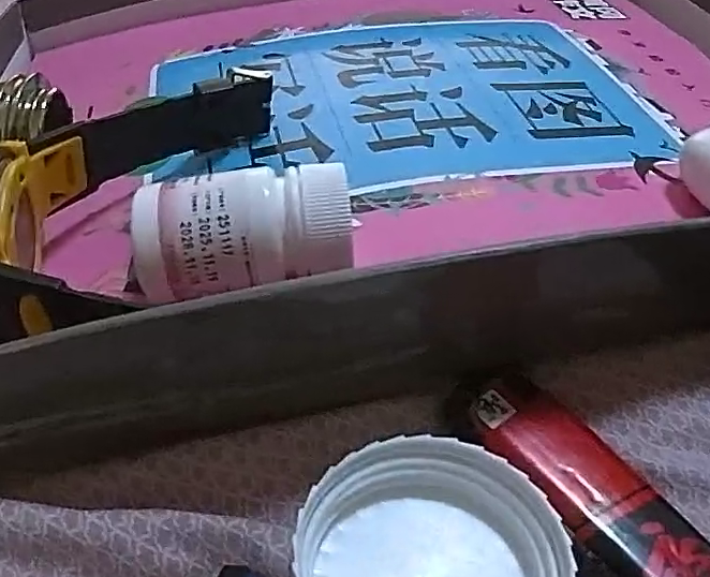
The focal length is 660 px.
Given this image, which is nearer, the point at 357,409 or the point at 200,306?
the point at 200,306

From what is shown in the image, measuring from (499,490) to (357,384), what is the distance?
0.117 ft

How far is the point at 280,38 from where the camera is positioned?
0.252 metres

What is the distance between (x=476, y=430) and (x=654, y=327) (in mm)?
50

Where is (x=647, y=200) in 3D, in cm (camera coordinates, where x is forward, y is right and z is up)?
(17.1, 8.0, 2.7)

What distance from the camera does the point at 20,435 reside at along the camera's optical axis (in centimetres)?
11.5

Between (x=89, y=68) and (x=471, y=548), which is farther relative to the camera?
(x=89, y=68)

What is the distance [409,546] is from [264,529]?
0.028 m

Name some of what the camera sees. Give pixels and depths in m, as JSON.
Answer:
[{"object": "ribbed white cap", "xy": [433, 572], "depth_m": 0.105}]

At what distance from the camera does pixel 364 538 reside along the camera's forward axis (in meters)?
0.110

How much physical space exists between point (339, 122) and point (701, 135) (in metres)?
0.107

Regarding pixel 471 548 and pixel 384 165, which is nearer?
pixel 471 548

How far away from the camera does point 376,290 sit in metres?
0.111

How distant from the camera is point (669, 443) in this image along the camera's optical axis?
0.429 feet

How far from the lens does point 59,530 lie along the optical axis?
11.2 cm

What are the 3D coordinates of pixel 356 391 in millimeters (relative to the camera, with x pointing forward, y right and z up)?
(132, 0, -21)

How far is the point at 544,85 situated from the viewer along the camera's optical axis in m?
0.219

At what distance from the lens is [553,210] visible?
6.57 inches
